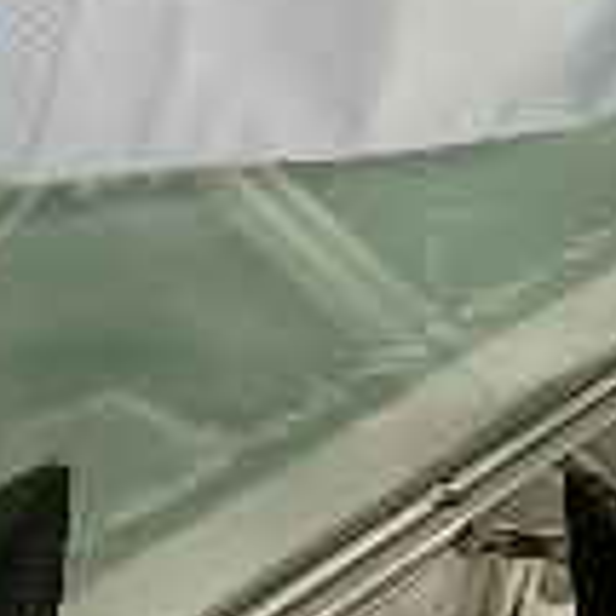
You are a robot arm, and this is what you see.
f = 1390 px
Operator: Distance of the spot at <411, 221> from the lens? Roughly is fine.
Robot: The depth is 33 centimetres.
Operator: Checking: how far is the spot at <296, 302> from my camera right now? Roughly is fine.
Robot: Around 32 centimetres.
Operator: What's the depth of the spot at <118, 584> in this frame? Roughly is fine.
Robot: 35 centimetres.
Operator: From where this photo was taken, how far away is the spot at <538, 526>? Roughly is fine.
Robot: 48 centimetres from the camera.
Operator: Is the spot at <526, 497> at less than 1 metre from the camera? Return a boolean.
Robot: True
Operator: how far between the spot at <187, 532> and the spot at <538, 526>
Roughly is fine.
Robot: Roughly 17 centimetres.
